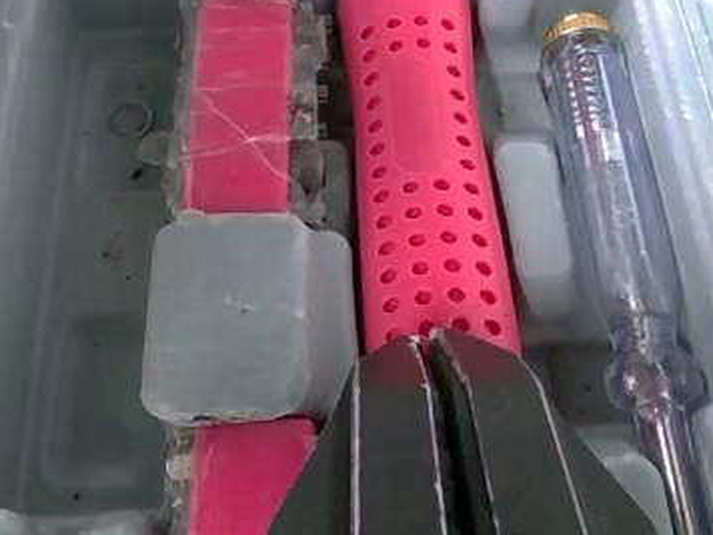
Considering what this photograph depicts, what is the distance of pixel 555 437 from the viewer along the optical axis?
69 millimetres

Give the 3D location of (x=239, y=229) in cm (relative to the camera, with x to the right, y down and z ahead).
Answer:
(-1.6, -0.5, 11.0)

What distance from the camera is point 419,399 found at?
77 mm

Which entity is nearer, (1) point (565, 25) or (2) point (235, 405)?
(2) point (235, 405)

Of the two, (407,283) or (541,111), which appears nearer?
(407,283)

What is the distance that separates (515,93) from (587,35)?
15mm

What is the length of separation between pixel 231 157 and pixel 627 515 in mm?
78

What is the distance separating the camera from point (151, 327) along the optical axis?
104 millimetres

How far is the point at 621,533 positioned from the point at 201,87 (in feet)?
0.30

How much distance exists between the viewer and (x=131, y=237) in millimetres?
126

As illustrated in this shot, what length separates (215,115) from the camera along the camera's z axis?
4.75 inches

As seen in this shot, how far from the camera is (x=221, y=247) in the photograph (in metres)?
0.11

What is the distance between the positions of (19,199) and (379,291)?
58mm

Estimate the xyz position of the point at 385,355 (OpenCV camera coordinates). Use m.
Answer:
(0.003, 0.010, 0.091)

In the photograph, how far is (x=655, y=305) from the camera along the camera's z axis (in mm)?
110

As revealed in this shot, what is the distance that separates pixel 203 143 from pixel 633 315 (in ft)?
0.22

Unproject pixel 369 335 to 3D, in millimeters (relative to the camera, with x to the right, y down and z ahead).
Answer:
(2, 9, 108)

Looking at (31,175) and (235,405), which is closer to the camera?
(235,405)

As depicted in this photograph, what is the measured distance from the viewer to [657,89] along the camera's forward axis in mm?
123

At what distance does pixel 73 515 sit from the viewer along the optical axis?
10.3 cm
